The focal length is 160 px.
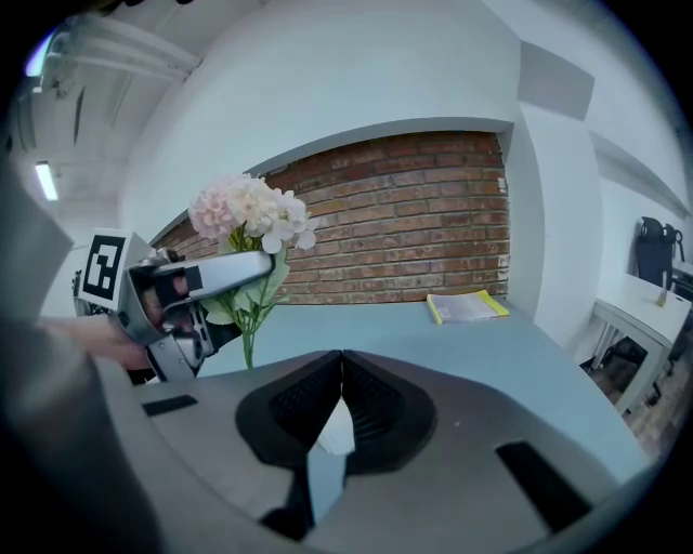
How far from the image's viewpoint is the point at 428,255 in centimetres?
60.8

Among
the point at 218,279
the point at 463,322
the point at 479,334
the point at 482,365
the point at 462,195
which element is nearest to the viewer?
the point at 218,279

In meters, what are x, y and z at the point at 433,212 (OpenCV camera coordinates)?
(0.343, -0.225, 0.564)

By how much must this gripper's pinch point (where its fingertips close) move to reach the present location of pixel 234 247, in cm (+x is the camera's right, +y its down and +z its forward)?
(-9.7, -7.6, 3.0)

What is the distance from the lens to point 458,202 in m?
0.526

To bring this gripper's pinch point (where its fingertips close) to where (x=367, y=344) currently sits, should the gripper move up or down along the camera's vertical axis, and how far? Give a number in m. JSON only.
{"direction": "down", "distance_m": 0.163}

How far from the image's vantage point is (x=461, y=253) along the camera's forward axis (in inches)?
22.34

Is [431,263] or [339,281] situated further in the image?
[339,281]

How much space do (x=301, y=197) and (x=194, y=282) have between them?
68.1cm

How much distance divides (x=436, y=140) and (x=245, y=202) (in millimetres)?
733

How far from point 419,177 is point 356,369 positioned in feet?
2.223

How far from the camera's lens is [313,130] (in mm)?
468

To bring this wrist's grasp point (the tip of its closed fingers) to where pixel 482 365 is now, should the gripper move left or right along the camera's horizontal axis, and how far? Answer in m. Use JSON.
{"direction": "right", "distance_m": 0.325}

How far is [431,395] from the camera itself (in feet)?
0.163

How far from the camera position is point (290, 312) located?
0.755m

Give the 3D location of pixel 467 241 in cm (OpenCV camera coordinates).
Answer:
(48.3, -11.5, 55.0)

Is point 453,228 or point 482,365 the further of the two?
point 453,228

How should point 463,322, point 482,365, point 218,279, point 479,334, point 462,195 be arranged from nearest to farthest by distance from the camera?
point 218,279
point 482,365
point 479,334
point 463,322
point 462,195

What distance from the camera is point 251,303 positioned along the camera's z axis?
0.477ft

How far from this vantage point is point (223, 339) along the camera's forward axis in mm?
157

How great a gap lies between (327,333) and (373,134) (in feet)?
2.374

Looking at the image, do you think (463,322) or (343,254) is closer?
(463,322)

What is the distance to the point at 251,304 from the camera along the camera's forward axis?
0.477ft

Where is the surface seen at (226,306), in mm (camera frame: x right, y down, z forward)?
(-113, 34, 136)

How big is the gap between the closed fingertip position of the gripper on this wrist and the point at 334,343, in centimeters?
41.5

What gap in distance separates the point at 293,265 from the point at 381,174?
1.849 ft

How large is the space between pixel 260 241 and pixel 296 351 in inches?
17.04
